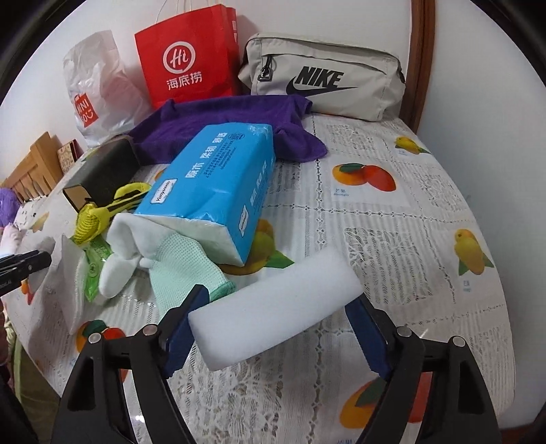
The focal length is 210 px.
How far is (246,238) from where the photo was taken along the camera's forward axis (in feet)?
0.551

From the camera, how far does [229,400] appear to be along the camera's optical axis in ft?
0.338

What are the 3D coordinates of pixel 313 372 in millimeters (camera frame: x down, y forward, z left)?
(92, 115, -23)

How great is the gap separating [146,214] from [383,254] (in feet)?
0.656

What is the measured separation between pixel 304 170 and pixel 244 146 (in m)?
0.093

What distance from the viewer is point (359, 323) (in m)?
0.090

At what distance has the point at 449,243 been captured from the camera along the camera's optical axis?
17.3 cm

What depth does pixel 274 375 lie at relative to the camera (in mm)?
115

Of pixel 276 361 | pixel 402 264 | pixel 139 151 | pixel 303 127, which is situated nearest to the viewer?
pixel 276 361

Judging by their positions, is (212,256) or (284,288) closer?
(284,288)

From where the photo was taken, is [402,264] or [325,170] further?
[325,170]

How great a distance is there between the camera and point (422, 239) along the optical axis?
0.588 ft

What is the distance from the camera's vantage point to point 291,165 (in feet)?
0.842

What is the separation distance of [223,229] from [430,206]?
23.8cm

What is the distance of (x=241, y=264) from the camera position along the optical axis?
6.58 inches

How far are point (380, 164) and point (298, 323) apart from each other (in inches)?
10.22

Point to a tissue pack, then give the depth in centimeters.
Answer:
[218, 181], 14.9 centimeters

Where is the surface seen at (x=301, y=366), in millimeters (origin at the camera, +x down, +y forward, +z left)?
(89, 118, -16)
